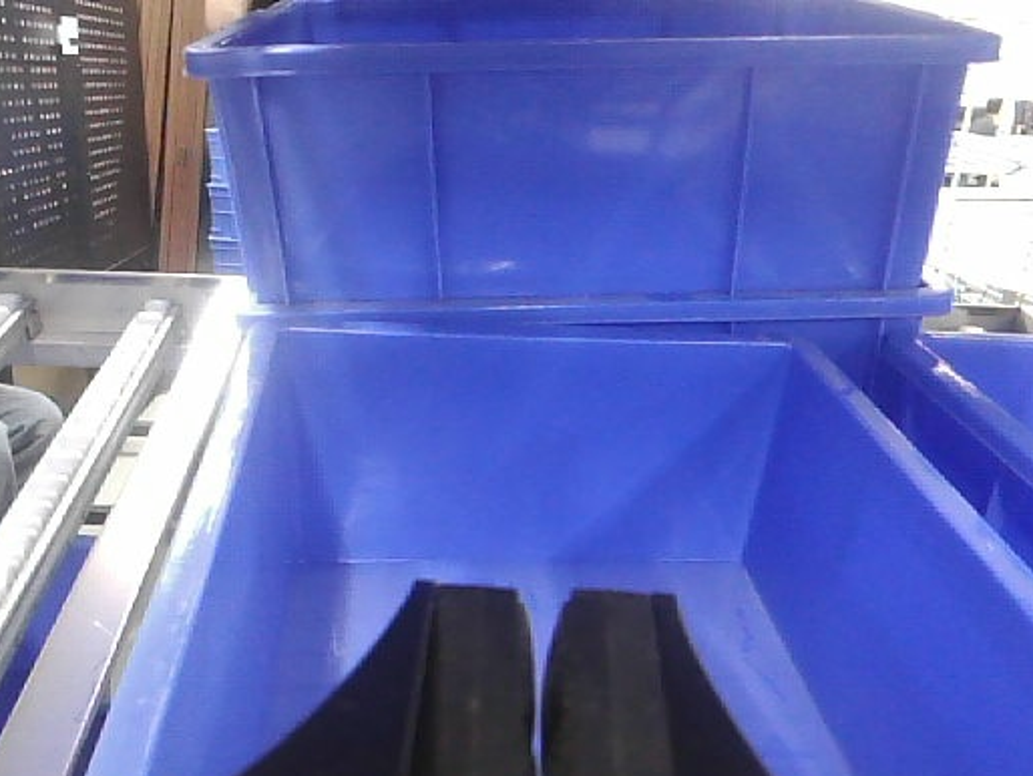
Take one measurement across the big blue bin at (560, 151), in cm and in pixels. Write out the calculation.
Actual size ≈ 42.3 cm
Edge pixels: (228, 151), (945, 151)
Size in pixels = 945 - 228 = 717 px
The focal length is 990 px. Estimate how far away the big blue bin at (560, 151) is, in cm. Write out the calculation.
Depth = focal length * actual size / size in pixels = 990 * 42.3 / 717 = 58.4 cm
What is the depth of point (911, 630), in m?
0.465
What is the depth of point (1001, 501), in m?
0.520
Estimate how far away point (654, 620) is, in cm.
10.7
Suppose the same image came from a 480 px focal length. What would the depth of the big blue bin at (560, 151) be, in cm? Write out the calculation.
Depth = focal length * actual size / size in pixels = 480 * 42.3 / 717 = 28.3 cm
